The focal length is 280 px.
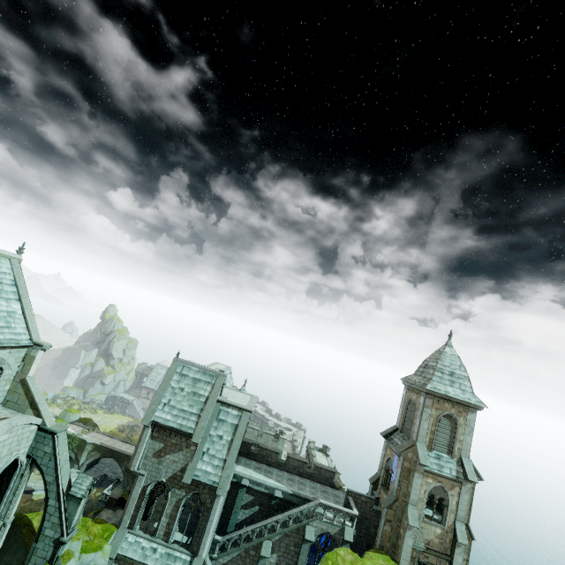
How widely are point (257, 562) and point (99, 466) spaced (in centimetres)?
4112

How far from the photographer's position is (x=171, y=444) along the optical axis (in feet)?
82.6

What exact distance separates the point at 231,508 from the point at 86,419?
4377cm

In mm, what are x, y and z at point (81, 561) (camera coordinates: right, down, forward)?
(-14441, 20027, 20312)

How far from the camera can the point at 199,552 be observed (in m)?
23.3

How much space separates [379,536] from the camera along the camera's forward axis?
82.3 feet

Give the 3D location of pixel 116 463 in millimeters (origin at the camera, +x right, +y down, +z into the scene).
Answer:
(-30762, 33715, 52500)

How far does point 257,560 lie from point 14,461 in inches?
807

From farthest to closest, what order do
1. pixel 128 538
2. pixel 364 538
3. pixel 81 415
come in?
pixel 81 415 → pixel 364 538 → pixel 128 538

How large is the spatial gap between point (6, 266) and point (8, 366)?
25.7 feet

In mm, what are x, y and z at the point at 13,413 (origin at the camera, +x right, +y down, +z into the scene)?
(-18347, 8948, 19281)

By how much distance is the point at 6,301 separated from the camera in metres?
21.1

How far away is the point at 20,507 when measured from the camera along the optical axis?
2983 cm

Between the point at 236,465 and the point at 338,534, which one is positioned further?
the point at 236,465

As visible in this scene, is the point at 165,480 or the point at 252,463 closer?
the point at 165,480

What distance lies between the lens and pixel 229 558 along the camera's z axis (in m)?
24.1

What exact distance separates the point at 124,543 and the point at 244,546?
32.1 feet

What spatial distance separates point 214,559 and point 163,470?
8.47 meters

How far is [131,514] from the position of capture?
79.2 feet

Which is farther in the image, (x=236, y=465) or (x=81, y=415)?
(x=81, y=415)

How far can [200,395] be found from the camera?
88.2 ft

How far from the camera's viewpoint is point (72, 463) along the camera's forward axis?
4869 centimetres

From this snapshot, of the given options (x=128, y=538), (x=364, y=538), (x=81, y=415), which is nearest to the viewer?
(x=128, y=538)
